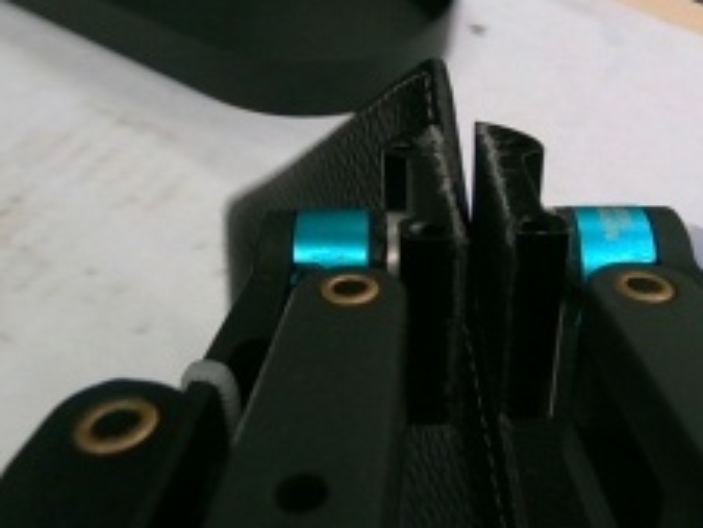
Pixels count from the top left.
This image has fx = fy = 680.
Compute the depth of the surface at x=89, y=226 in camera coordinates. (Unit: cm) 25.4
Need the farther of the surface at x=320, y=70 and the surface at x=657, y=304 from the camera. surface at x=320, y=70
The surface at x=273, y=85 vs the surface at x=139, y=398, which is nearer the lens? surface at x=139, y=398
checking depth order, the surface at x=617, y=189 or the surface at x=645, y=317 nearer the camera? surface at x=645, y=317
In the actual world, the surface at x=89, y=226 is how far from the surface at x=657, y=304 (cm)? 22.4
